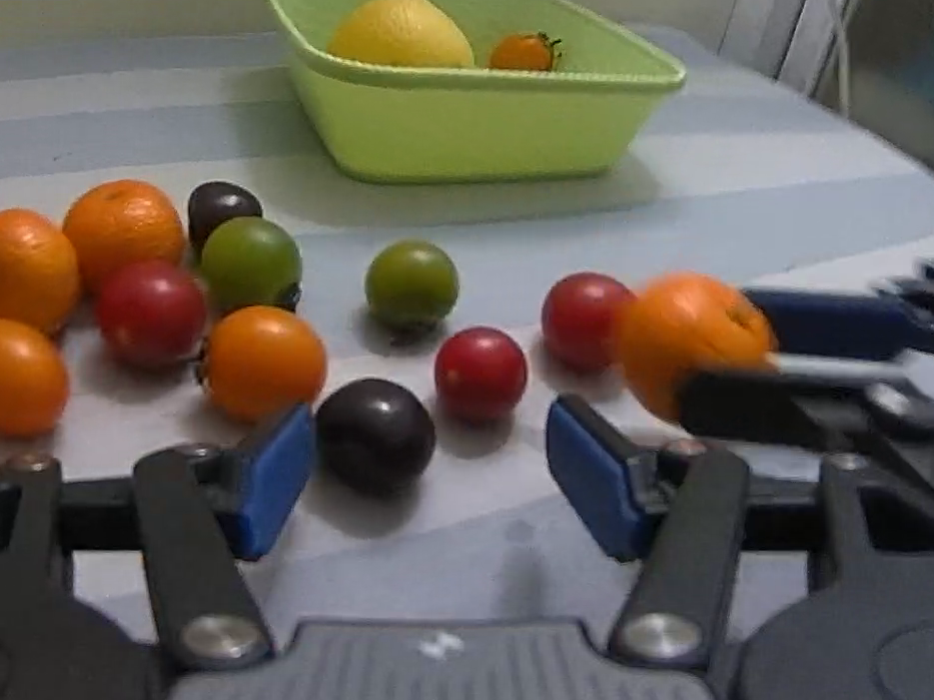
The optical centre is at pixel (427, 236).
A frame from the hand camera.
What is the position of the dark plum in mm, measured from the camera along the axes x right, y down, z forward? (-15, 44, 166)
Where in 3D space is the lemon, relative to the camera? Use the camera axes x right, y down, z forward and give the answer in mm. (-15, -85, 298)
